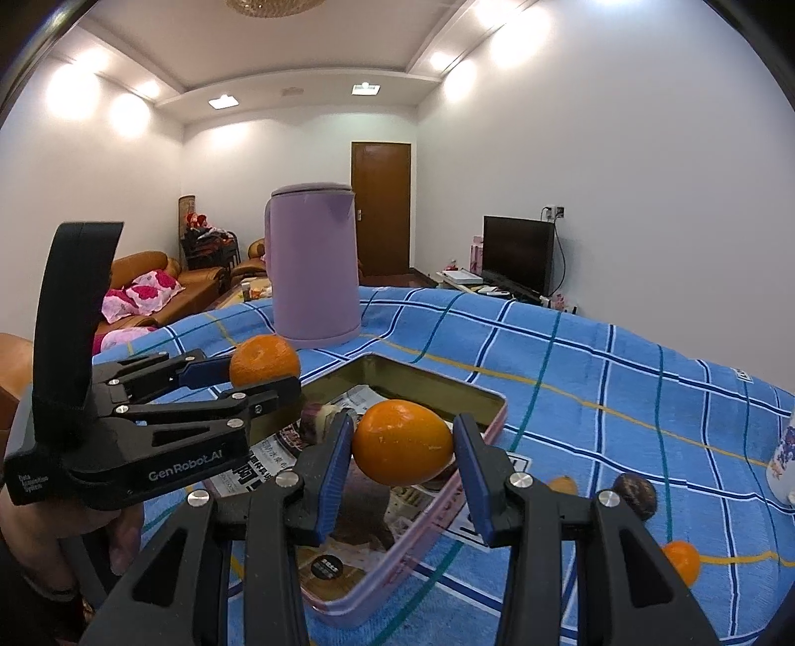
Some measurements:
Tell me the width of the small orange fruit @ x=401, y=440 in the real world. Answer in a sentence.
The width of the small orange fruit @ x=401, y=440 is 37 mm.
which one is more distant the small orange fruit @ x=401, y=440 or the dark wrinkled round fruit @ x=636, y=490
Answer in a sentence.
Of the small orange fruit @ x=401, y=440 and the dark wrinkled round fruit @ x=636, y=490, the camera is farther from the dark wrinkled round fruit.
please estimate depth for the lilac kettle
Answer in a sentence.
The range from the camera to the lilac kettle is 359 mm.
